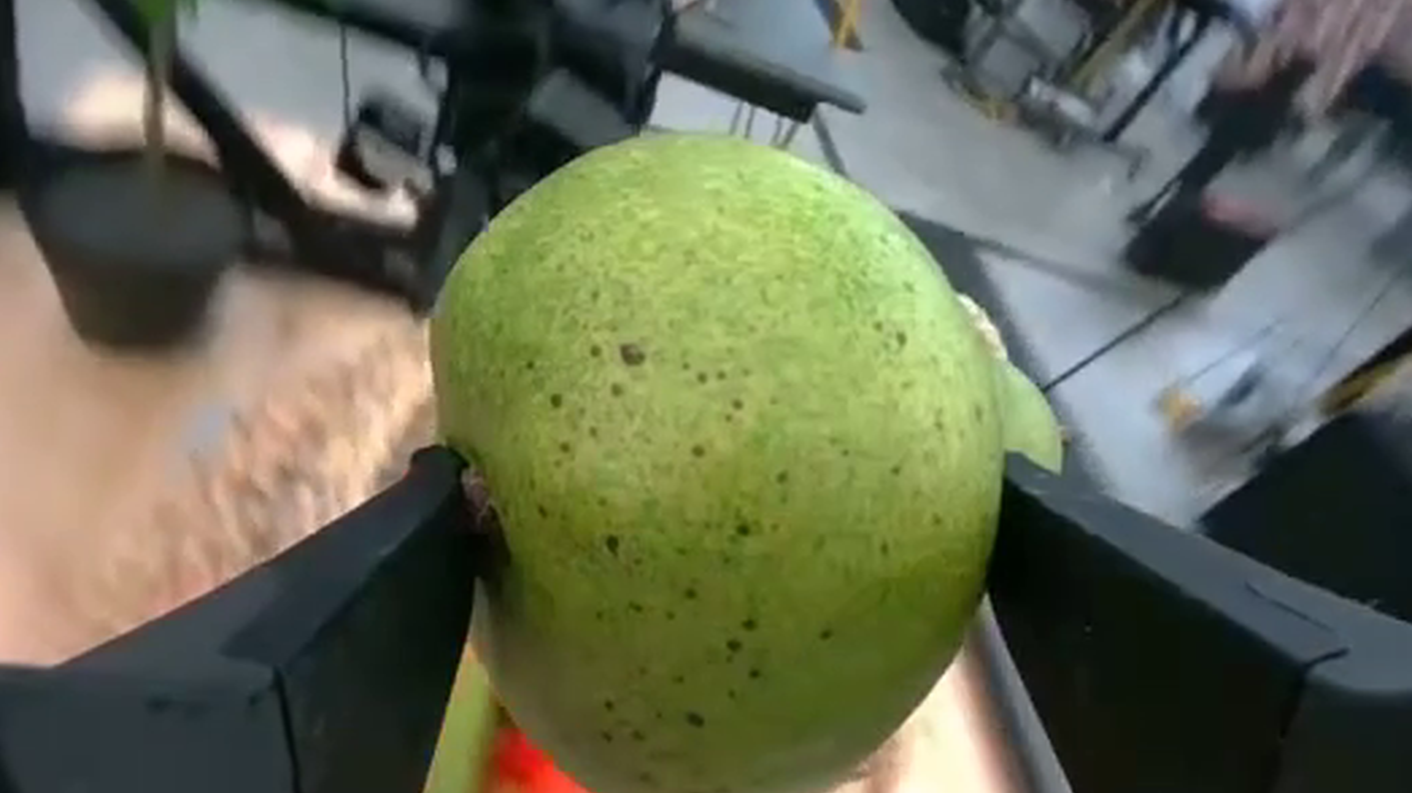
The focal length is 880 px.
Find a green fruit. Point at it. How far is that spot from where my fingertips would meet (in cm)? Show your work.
Where the fingertips would meet: at (741, 483), depth ≈ 10.9 cm
Green fruit: at (719, 381), depth ≈ 8.6 cm
Ahead = object depth − fingertip depth = 8.6 − 10.9 = -2.3 cm
Right of the fingertips ≈ -0.4 cm
Down from the fingertips ≈ -1.4 cm
Total distance = √(ahead² + right² + down²) = √((-2.3)² + (-0.4)² + (-1.4)²) = 2.7 cm
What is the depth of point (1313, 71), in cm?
365.7
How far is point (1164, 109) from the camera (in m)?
4.127
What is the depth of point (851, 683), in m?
0.090
